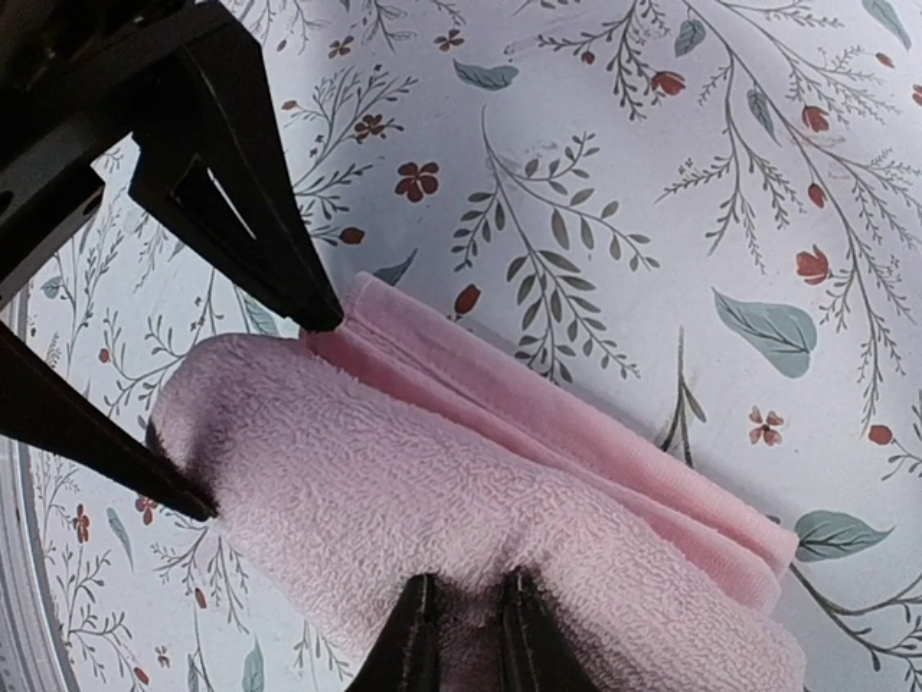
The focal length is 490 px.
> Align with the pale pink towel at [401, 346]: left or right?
left
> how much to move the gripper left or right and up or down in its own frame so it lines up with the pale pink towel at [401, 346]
left by 1.9 centimeters / up by 2.4 centimeters
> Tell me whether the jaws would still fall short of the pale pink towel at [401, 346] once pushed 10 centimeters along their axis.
no
